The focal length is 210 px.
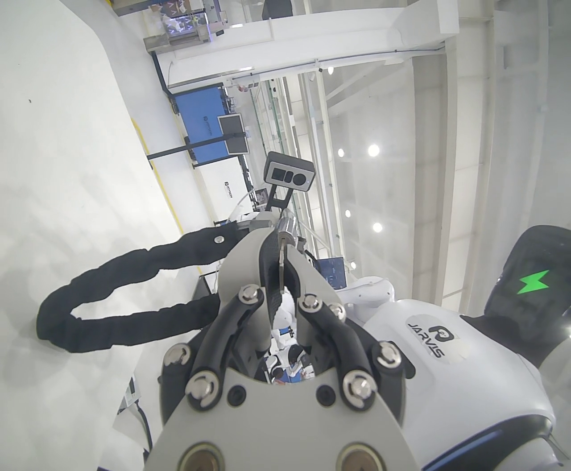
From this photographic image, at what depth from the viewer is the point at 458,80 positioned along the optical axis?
3172mm

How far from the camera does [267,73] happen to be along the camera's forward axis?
3844 mm

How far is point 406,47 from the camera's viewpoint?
3474mm

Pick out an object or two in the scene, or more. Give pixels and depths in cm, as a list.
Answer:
- key [282, 274]: 12.2 cm

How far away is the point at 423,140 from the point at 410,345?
15.977 ft

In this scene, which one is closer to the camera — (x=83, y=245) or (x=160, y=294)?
(x=83, y=245)

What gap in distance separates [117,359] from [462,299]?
6.056 m

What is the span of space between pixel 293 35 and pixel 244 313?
4.958 metres

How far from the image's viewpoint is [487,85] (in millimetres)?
3206

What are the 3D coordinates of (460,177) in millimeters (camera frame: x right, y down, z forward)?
(3127, -1204, 3589)

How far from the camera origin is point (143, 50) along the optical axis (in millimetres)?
3088

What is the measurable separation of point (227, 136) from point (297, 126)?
3724 millimetres

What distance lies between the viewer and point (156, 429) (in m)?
1.373

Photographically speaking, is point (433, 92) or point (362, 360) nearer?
point (362, 360)

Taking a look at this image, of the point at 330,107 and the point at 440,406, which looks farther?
the point at 330,107

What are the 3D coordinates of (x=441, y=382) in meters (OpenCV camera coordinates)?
(0.221, 0.189, 0.279)

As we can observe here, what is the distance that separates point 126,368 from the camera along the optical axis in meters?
0.286

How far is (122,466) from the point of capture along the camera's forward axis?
64.3cm
